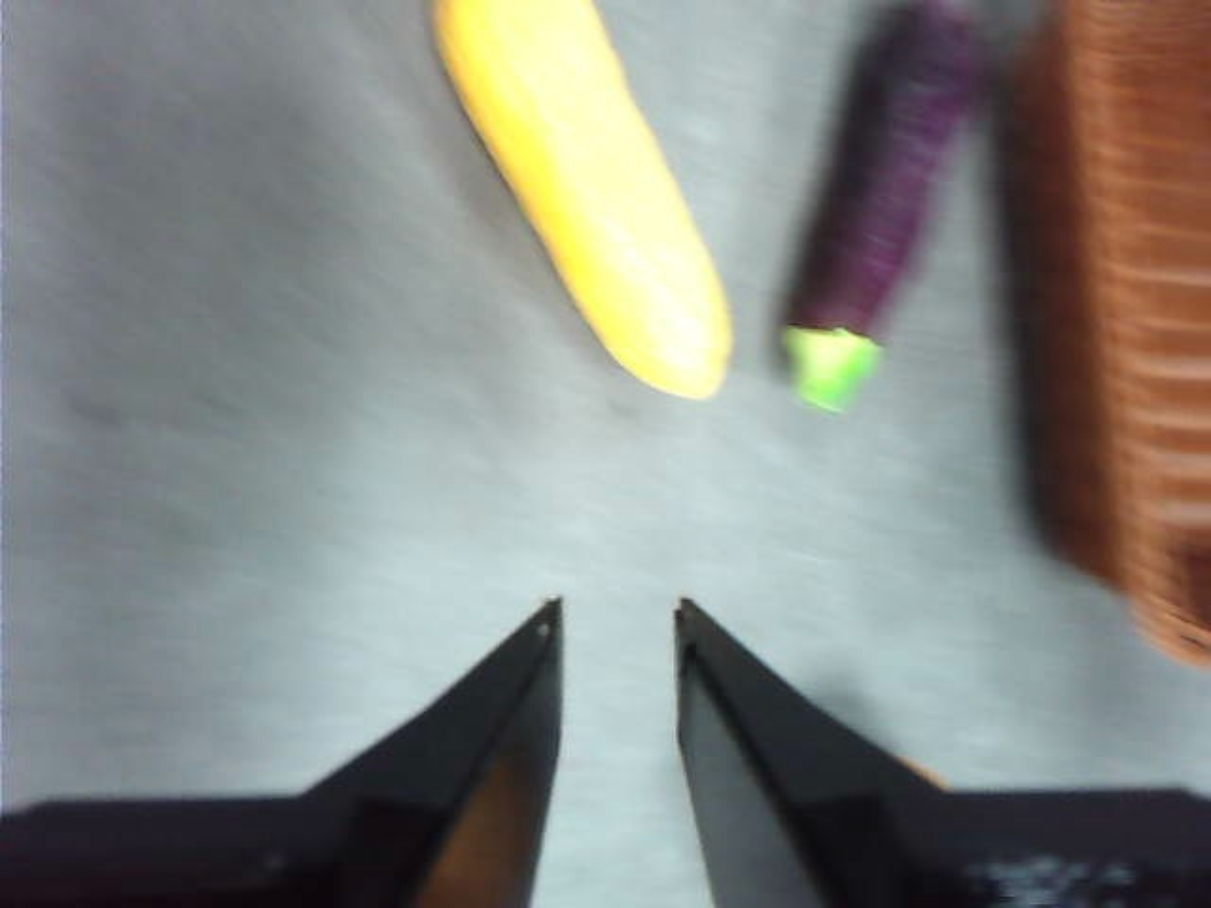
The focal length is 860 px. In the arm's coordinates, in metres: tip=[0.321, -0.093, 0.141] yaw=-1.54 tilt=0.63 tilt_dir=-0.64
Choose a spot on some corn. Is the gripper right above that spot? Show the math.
Corn: at (587, 188)
Going straight down, the gripper lands at: (434, 599)
Error right in the image ≈ 0.034 m
Error up in the image ≈ 0.116 m
Image right, in the arm's axes = (cos(yaw), sin(yaw)) = (cos(-1.54), sin(-1.54)) = (0.031, -1.000)
Image up, in the arm's axes = (-sin(yaw), cos(yaw)) = (1.000, 0.031)
Move = error right × image right + error up × image up = 0.034 × (0.031, -1.000) + 0.116 × (1.000, 0.031) = (0.117, -0.030) m
Goal = tip + move = (0.321, -0.093) + (0.117, -0.030) = (0.438, -0.123) m
Distance to move = √(0.117² + (-0.030)²) = 0.121 m
Lined up (within 0.02 m)? 0.121 ≥ 0.02, so no
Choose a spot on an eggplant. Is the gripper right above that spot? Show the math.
Eggplant: at (886, 188)
Going straight down, the gripper lands at: (434, 599)
Error right in the image ≈ 0.150 m
Error up in the image ≈ 0.140 m
Image right, in the arm's axes = (cos(yaw), sin(yaw)) = (cos(-1.54), sin(-1.54)) = (0.031, -1.000)
Image up, in the arm's axes = (-sin(yaw), cos(yaw)) = (1.000, 0.031)
Move = error right × image right + error up × image up = 0.150 × (0.031, -1.000) + 0.140 × (1.000, 0.031) = (0.145, -0.146) m
Goal = tip + move = (0.321, -0.093) + (0.145, -0.146) = (0.466, -0.239) m
Distance to move = √(0.145² + (-0.146)²) = 0.206 m
Lined up (within 0.02 m)? 0.206 ≥ 0.02, so no
